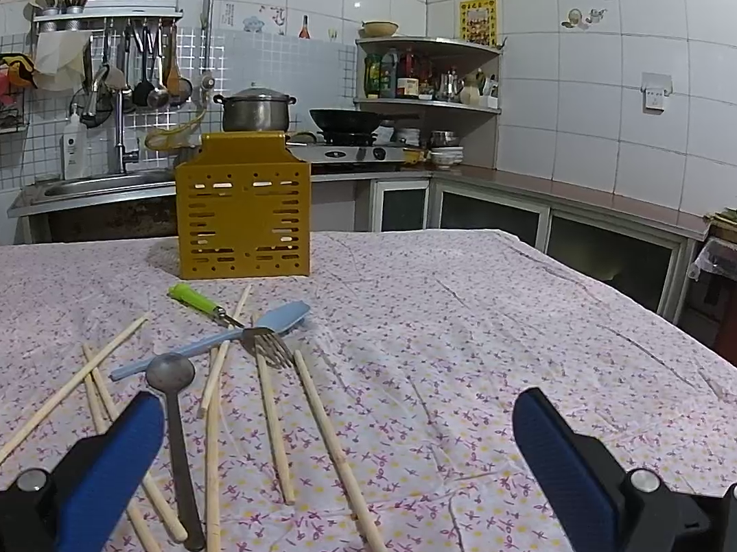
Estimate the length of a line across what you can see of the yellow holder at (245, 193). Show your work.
Actual size: about 15.0 cm
Opposite edges: (176, 206), (310, 203)
Size in pixels = sqrt((310 - 176)^2 + (206 - 203)^2) = 134 px
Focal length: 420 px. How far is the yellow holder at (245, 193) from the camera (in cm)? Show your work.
Depth = focal length * actual size / size in pixels = 420 * 15.0 / 134 = 47.0 cm
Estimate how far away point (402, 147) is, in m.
1.776
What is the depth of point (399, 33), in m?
2.105
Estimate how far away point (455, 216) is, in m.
1.655
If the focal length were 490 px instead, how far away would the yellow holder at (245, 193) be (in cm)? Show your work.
Depth = focal length * actual size / size in pixels = 490 * 15.0 / 134 = 54.9 cm
